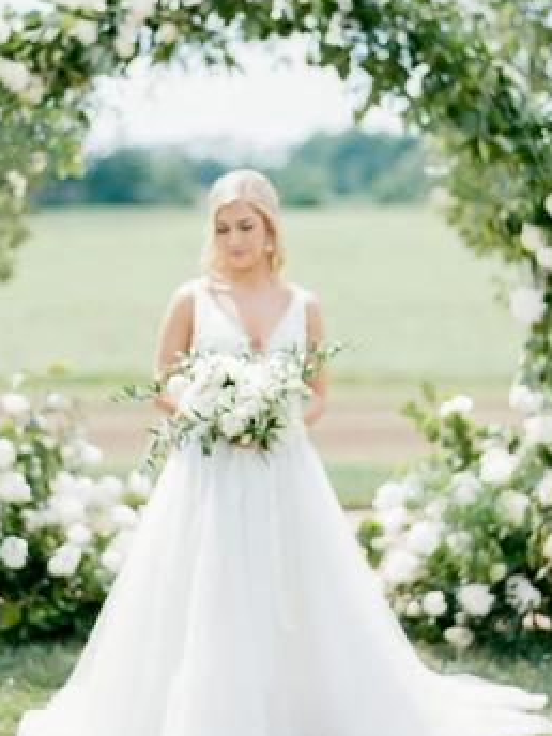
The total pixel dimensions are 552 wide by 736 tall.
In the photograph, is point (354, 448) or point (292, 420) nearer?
point (292, 420)

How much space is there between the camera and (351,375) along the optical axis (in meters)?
19.8

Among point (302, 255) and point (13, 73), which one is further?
point (302, 255)

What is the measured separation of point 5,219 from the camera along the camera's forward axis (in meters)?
7.56

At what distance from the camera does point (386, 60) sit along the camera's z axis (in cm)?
689

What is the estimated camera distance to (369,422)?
608 inches

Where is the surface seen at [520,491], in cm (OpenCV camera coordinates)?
(124, 62, 737)

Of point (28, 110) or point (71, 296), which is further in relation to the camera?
point (71, 296)

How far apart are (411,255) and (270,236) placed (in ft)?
95.6

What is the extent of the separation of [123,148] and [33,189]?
27.5 meters

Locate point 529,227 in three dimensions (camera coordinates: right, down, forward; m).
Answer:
(1.25, -0.69, 7.08)

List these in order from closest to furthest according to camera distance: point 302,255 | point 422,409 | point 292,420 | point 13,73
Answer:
1. point 292,420
2. point 13,73
3. point 422,409
4. point 302,255

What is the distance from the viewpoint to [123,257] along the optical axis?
34255 mm

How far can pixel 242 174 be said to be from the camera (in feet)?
19.2

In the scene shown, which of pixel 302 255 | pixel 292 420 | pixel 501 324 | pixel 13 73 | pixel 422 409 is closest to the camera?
pixel 292 420

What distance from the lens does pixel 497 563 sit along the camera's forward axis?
7249 mm

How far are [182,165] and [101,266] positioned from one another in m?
3.80

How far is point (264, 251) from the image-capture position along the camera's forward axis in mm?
6006

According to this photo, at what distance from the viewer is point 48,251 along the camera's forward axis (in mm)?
35475

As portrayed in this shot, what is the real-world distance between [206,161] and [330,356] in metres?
29.6

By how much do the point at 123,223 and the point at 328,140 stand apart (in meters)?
5.55

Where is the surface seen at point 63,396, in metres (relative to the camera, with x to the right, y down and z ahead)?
(-1.19, 0.16, 8.00)

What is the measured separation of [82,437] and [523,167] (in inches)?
112
